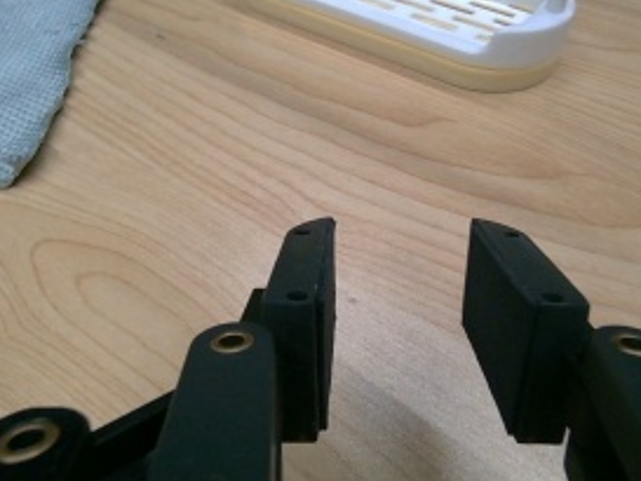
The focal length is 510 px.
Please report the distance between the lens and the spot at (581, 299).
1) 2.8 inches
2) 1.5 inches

1)

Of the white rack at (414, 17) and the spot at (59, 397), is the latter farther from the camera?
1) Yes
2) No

2)

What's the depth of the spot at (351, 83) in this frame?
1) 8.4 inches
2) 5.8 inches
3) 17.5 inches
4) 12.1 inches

1)

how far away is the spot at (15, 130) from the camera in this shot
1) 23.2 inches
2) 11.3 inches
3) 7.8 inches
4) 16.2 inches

3)

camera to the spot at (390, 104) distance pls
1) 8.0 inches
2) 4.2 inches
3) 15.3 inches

1)

